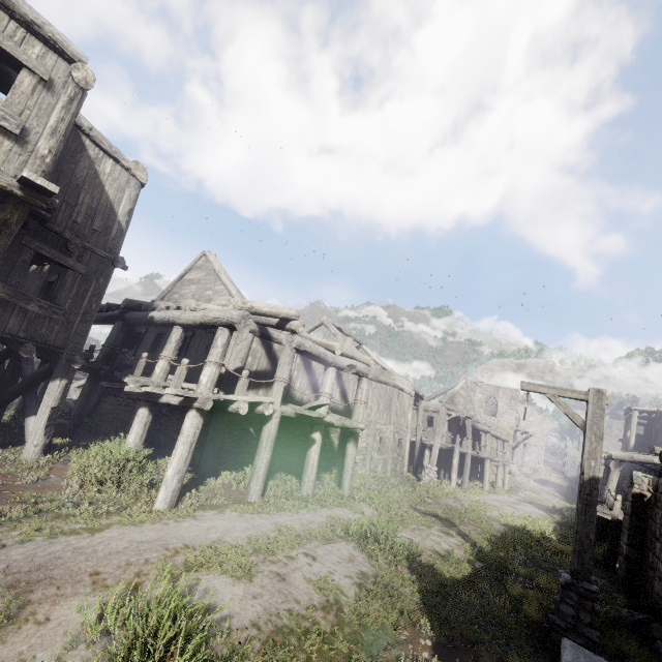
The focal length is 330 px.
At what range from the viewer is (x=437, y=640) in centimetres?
527

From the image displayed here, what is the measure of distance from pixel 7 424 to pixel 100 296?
5.48 metres

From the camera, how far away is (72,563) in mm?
4613

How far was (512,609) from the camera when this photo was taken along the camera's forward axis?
22.6 ft

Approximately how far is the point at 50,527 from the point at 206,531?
2467mm

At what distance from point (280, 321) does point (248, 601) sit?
300 inches

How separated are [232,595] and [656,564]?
1130 centimetres

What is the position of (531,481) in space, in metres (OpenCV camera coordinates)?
(25.76, 19.37, 42.59)

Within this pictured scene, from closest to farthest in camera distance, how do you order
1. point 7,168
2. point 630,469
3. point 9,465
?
point 7,168
point 9,465
point 630,469

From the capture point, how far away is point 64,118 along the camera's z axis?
6332mm

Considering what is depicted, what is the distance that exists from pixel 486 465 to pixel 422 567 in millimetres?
24568

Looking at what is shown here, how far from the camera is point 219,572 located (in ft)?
16.9

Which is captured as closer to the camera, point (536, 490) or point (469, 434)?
point (469, 434)

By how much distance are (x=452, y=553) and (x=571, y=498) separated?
41269 mm

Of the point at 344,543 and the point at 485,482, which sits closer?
the point at 344,543

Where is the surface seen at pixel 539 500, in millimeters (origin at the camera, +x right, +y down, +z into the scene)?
(18891, 15328, 30000)

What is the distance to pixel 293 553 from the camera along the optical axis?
6.48 meters

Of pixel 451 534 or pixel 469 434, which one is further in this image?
pixel 469 434

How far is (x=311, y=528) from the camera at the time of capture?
7.84 metres

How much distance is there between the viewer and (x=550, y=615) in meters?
6.36

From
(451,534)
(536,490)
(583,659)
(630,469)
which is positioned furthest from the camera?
(536,490)

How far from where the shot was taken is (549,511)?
23922mm

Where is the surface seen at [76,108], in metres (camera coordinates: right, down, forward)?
(-5.03, -4.40, 6.53)
